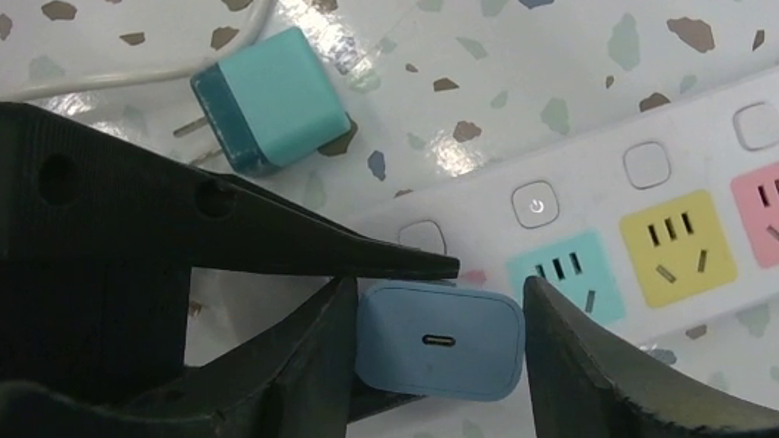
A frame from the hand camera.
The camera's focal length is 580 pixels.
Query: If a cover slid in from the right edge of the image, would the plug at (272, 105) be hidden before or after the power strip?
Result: after
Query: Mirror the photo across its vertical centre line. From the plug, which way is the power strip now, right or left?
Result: left
